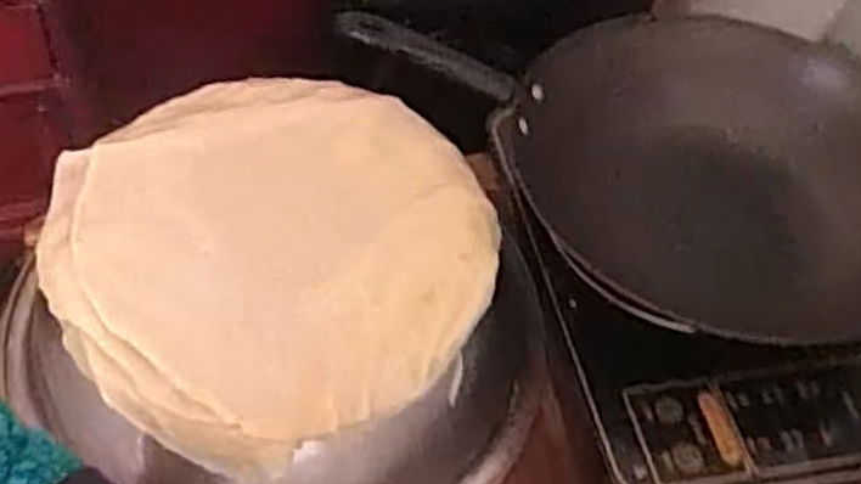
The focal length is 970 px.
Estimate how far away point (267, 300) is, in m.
0.65
